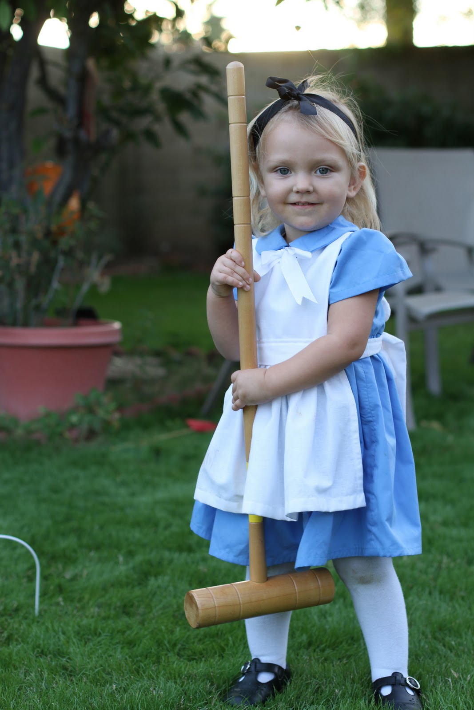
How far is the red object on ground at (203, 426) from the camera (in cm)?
346.9
